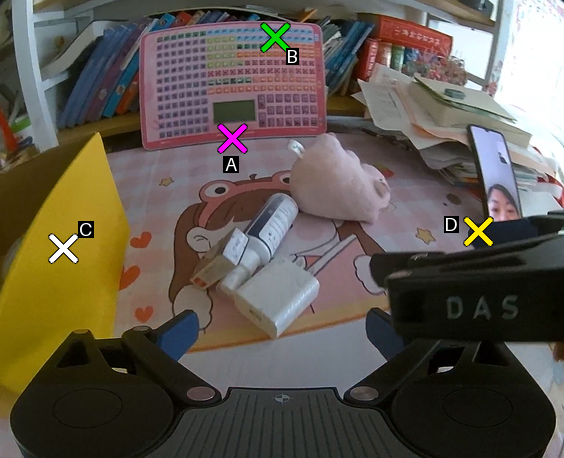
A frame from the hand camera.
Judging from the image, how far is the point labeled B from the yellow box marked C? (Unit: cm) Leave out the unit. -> 45.4
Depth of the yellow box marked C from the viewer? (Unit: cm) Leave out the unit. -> 13.6
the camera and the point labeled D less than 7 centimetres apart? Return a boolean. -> false
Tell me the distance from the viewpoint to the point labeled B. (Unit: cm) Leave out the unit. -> 40.3
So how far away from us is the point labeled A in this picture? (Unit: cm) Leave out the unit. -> 44.7
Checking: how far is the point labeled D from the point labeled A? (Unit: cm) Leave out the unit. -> 39.2
